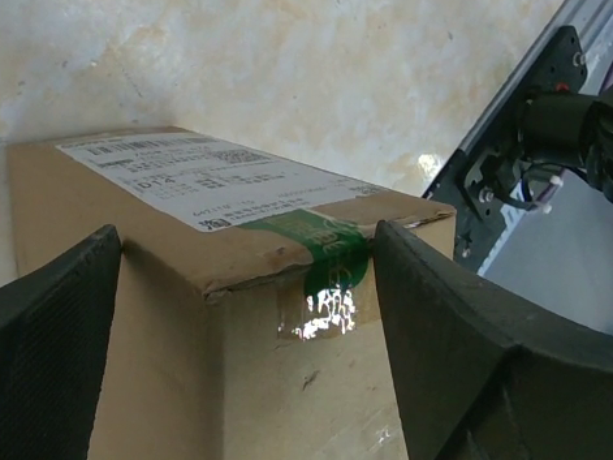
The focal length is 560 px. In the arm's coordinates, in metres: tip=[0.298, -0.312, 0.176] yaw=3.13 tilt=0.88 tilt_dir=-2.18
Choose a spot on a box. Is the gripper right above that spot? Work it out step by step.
Box: at (234, 398)
Spot straight below the gripper: (250, 235)
Offset right in the image ~ -0.017 m
Offset up in the image ~ -0.032 m
Image right, in the arm's axes = (cos(yaw), sin(yaw)) = (cos(3.13), sin(3.13)) = (-1.000, 0.012)
Image up, in the arm's axes = (-sin(yaw), cos(yaw)) = (-0.012, -1.000)
Move = offset right * image right + offset up * image up = -0.017 * (-1.000, 0.012) + (-0.032) * (-0.012, -1.000) = (0.017, 0.032) m
New position = tip + move = (0.298, -0.312) + (0.017, 0.032) = (0.315, -0.280) m
Length of the move = sqrt(0.017**2 + 0.032**2) = 0.036 m
Lined up (within 0.02 m)? 0.036 >= 0.02, so no
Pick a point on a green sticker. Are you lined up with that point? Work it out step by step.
Green sticker: at (331, 237)
Spot straight below the gripper: (250, 235)
Offset right in the image ~ 0.015 m
Offset up in the image ~ 0.001 m
Image right, in the arm's axes = (cos(yaw), sin(yaw)) = (cos(3.13), sin(3.13)) = (-1.000, 0.012)
Image up, in the arm's axes = (-sin(yaw), cos(yaw)) = (-0.012, -1.000)
Move = offset right * image right + offset up * image up = 0.015 * (-1.000, 0.012) + 0.001 * (-0.012, -1.000) = (-0.015, -0.001) m
New position = tip + move = (0.298, -0.312) + (-0.015, -0.001) = (0.283, -0.313) m
Length of the move = sqrt((-0.015)**2 + (-0.001)**2) = 0.015 m
Lined up (within 0.02 m)? 0.015 < 0.02, so yes
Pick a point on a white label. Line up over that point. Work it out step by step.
White label: at (215, 183)
Spot straight below the gripper: (250, 235)
Offset right in the image ~ 0.016 m (measured in the arm's xy plane; from this camera angle, the point appears left of the landing spot)
Offset up in the image ~ 0.004 m
Image right, in the arm's axes = (cos(yaw), sin(yaw)) = (cos(3.13), sin(3.13)) = (-1.000, 0.012)
Image up, in the arm's axes = (-sin(yaw), cos(yaw)) = (-0.012, -1.000)
Move = offset right * image right + offset up * image up = 0.016 * (-1.000, 0.012) + 0.004 * (-0.012, -1.000) = (-0.016, -0.004) m
New position = tip + move = (0.298, -0.312) + (-0.016, -0.004) = (0.282, -0.316) m
Length of the move = sqrt((-0.016)**2 + (-0.004)**2) = 0.016 m
Already lined up (within 0.02 m)? 0.016 < 0.02, so yes
